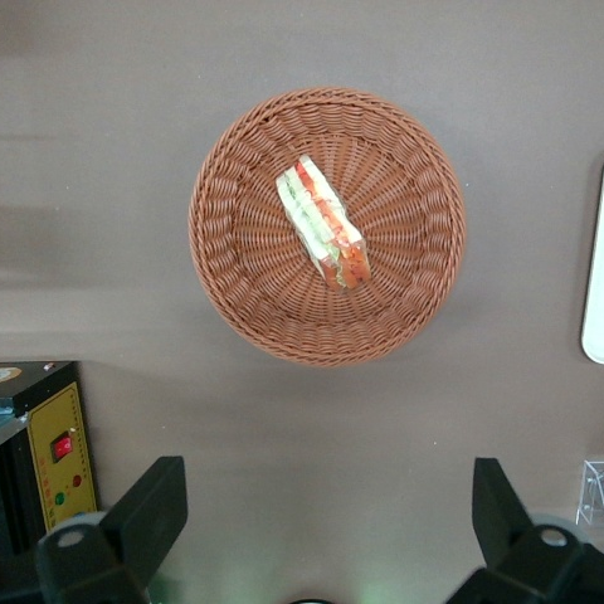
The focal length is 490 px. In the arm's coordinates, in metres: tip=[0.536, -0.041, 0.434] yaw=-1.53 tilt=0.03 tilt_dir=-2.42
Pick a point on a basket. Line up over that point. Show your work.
Basket: pixel (386, 166)
Going straight down, the gripper lands at: (350, 289)
Error right in the picture ≈ 0.044 m
Error up in the picture ≈ 0.135 m
Picture right, in the arm's axes = (cos(yaw), sin(yaw)) = (cos(-1.53), sin(-1.53)) = (0.041, -0.999)
Picture up, in the arm's axes = (-sin(yaw), cos(yaw)) = (0.999, 0.041)
Move = error right · picture right + error up · picture up = 0.044 · (0.041, -0.999) + 0.135 · (0.999, 0.041) = (0.137, -0.038) m
Target = tip + move = (0.536, -0.041) + (0.137, -0.038) = (0.673, -0.079) m
Distance to move = √(0.137² + (-0.038)²) = 0.142 m
Lined up before the move (within 0.02 m)? 0.142 ≥ 0.02, so no
